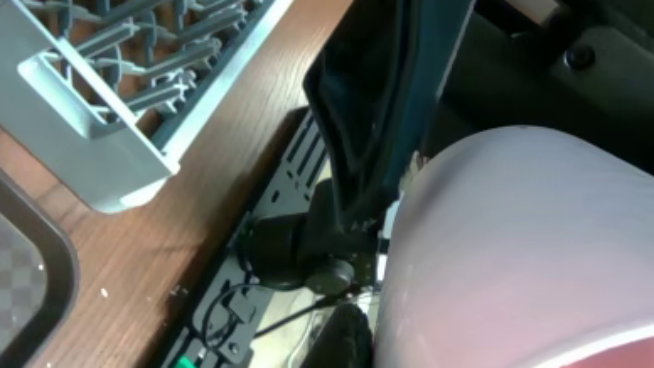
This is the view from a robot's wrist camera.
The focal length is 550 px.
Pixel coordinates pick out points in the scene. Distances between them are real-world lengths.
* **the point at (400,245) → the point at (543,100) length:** 8.1 cm.
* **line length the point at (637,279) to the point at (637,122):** 11.1 cm.
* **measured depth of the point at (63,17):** 41.2 cm.
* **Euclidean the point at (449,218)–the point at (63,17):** 40.7 cm.
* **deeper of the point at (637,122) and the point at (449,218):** The point at (637,122).
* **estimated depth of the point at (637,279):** 5.7 cm.
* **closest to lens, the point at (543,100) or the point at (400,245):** The point at (400,245).
